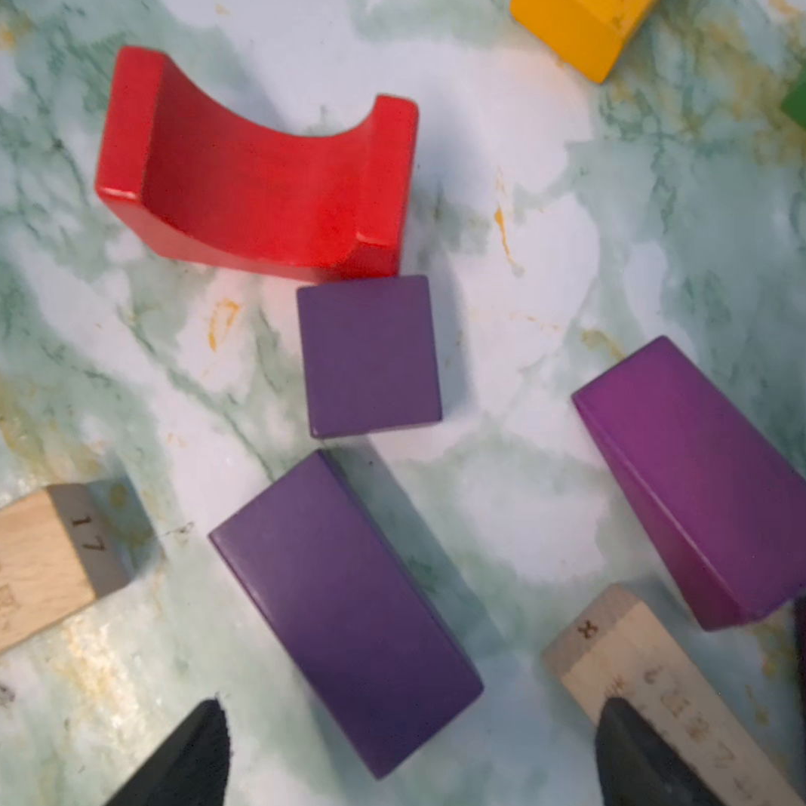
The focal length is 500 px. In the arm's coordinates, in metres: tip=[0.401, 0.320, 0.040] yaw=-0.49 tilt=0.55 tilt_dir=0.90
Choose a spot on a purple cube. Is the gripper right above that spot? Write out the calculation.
Purple cube: at (368, 355)
Going straight down, the gripper lands at: (394, 695)
Error right in the picture ≈ -0.006 m
Error up in the picture ≈ 0.069 m
Picture right, in the arm's axes = (cos(yaw), sin(yaw)) = (cos(-0.49), sin(-0.49)) = (0.882, -0.471)
Picture up, in the arm's axes = (-sin(yaw), cos(yaw)) = (0.471, 0.882)
Move = error right × picture right + error up × picture up = -0.006 × (0.882, -0.471) + 0.069 × (0.471, 0.882) = (0.027, 0.064) m
Target = tip + move = (0.401, 0.320) + (0.027, 0.064) = (0.428, 0.384) m
Distance to move = √(0.027² + 0.064²) = 0.069 m
Lined up (within 0.02 m)? 0.069 ≥ 0.02, so no
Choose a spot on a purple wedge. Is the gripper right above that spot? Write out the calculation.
Purple wedge: at (712, 481)
Going straight down, the gripper lands at: (394, 695)
Error right in the picture ≈ 0.072 m
Error up in the picture ≈ 0.044 m
Picture right, in the arm's axes = (cos(yaw), sin(yaw)) = (cos(-0.49), sin(-0.49)) = (0.882, -0.471)
Picture up, in the arm's axes = (-sin(yaw), cos(yaw)) = (0.471, 0.882)
Move = error right × picture right + error up × picture up = 0.072 × (0.882, -0.471) + 0.044 × (0.471, 0.882) = (0.084, 0.005) m
Target = tip + move = (0.401, 0.320) + (0.084, 0.005) = (0.485, 0.325) m
Distance to move = √(0.084² + 0.005²) = 0.084 m
Lined up (within 0.02 m)? 0.084 ≥ 0.02, so no
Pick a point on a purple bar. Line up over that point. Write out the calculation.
Purple bar: at (344, 611)
Going straight down, the gripper lands at: (394, 695)
Error right in the picture ≈ -0.011 m
Error up in the picture ≈ 0.017 m
Picture right, in the arm's axes = (cos(yaw), sin(yaw)) = (cos(-0.49), sin(-0.49)) = (0.882, -0.471)
Picture up, in the arm's axes = (-sin(yaw), cos(yaw)) = (0.471, 0.882)
Move = error right × picture right + error up × picture up = -0.011 × (0.882, -0.471) + 0.017 × (0.471, 0.882) = (-0.002, 0.020) m
Target = tip + move = (0.401, 0.320) + (-0.002, 0.020) = (0.399, 0.340) m
Distance to move = √((-0.002)² + 0.020²) = 0.02010 m
Lined up already (within 0.02 m)? 0.02010 ≥ 0.02, so no
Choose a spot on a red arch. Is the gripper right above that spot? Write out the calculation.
Red arch: at (248, 176)
Going straight down, the gripper lands at: (394, 695)
Error right in the picture ≈ -0.034 m
Error up in the picture ≈ 0.106 m
Picture right, in the arm's axes = (cos(yaw), sin(yaw)) = (cos(-0.49), sin(-0.49)) = (0.882, -0.471)
Picture up, in the arm's axes = (-sin(yaw), cos(yaw)) = (0.471, 0.882)
Move = error right × picture right + error up × picture up = -0.034 × (0.882, -0.471) + 0.106 × (0.471, 0.882) = (0.020, 0.110) m
Target = tip + move = (0.401, 0.320) + (0.020, 0.110) = (0.421, 0.430) m
Distance to move = √(0.020² + 0.110²) = 0.112 m
Lined up (within 0.02 m)? 0.112 ≥ 0.02, so no
